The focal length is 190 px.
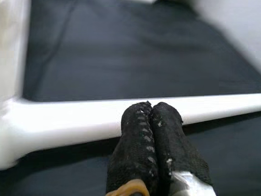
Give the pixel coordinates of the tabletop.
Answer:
(2, 61)

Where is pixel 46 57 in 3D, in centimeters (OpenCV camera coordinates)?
(-12.1, -5.8, 26.6)

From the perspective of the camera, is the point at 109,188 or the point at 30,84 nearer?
the point at 109,188

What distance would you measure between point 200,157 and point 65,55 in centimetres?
26.5

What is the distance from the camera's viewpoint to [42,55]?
26.7 cm

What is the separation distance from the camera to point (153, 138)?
0.066 m

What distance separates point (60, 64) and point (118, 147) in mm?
228

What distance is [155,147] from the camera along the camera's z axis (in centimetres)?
6.5

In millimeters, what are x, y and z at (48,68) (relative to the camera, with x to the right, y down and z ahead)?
(-110, -40, 249)

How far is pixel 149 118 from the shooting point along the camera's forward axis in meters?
0.080

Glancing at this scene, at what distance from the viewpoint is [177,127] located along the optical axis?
7.1 centimetres

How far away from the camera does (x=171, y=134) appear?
0.214 feet

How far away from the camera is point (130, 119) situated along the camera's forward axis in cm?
7.5

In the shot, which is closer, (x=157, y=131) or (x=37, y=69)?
(x=157, y=131)

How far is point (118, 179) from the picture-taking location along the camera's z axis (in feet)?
0.184

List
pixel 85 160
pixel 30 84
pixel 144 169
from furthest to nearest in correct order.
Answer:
pixel 30 84, pixel 85 160, pixel 144 169

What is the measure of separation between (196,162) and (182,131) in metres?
0.014
